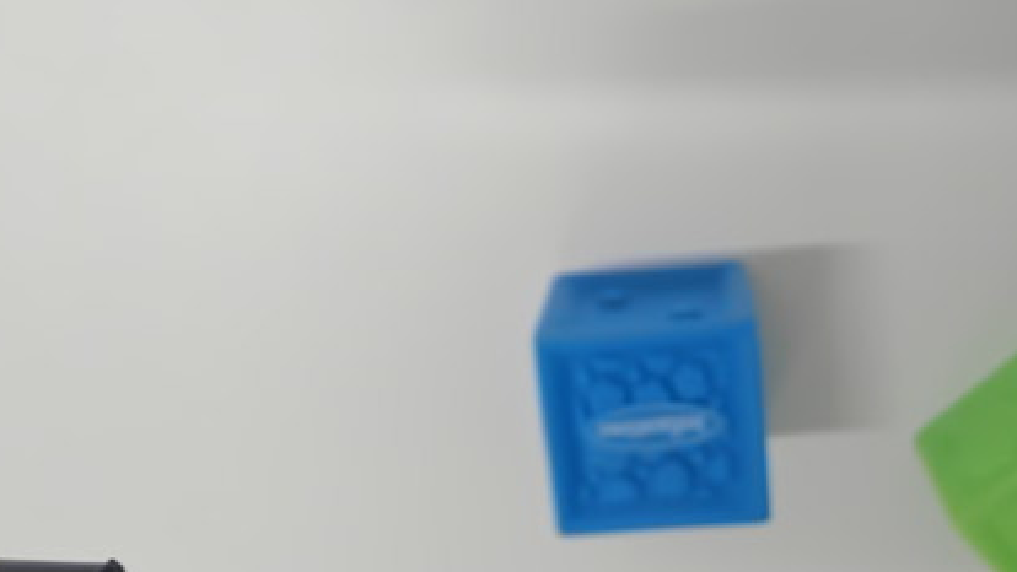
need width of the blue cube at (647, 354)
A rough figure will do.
Roughly 5 centimeters
